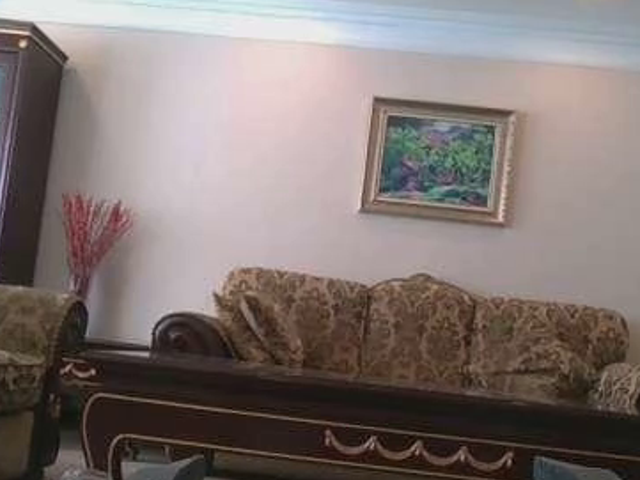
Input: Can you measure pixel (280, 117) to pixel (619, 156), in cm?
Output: 189
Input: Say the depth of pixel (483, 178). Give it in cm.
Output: 386
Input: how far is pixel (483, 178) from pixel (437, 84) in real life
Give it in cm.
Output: 60
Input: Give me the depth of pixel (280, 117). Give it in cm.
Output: 402
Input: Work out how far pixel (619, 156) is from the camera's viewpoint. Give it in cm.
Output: 383
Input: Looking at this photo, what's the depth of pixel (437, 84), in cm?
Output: 398
